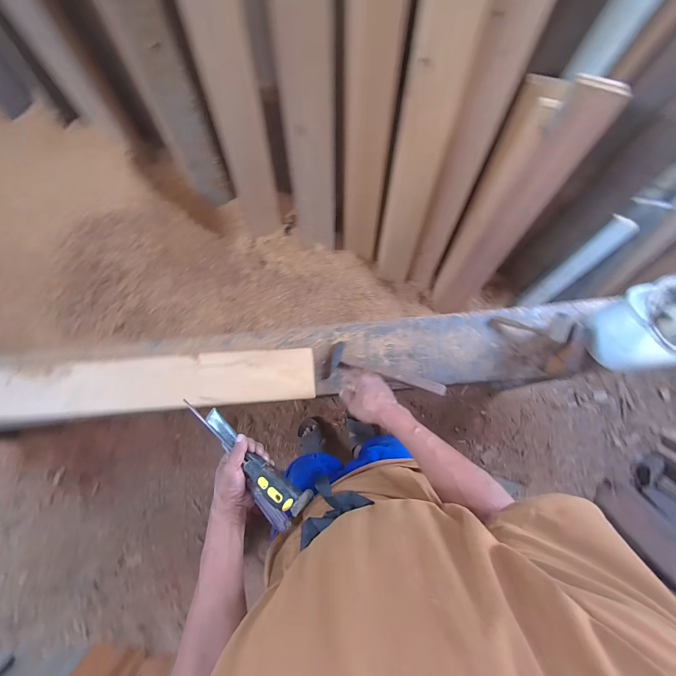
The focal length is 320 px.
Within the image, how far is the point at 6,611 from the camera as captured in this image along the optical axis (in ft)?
3.96

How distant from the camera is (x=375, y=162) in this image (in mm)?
820

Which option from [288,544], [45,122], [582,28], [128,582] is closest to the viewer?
[288,544]

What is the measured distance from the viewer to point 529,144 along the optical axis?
751 mm

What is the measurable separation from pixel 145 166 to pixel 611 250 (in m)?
1.44

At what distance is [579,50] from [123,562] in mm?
2107

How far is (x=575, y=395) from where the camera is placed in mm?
1320

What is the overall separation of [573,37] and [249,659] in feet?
3.79

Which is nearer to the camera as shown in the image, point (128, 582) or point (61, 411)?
point (61, 411)

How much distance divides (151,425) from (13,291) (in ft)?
2.23

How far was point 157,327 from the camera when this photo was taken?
950mm

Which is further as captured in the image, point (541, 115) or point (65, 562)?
point (65, 562)

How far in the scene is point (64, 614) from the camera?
4.014 feet

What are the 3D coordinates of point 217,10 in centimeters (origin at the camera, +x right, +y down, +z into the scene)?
(-21.7, -58.9, 57.1)

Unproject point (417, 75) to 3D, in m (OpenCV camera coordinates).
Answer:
(0.168, -0.555, 0.671)

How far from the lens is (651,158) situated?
2.694 ft

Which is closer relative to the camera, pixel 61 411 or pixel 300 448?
pixel 61 411

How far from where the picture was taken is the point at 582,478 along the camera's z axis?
1.29 metres

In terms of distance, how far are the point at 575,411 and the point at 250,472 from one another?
1.38 meters

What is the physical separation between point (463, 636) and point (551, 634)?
49mm

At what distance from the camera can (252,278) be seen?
3.485ft

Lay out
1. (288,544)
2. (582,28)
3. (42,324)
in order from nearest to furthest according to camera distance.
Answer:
(288,544)
(582,28)
(42,324)

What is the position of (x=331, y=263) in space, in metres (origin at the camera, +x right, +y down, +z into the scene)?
(-0.024, -0.262, 1.112)
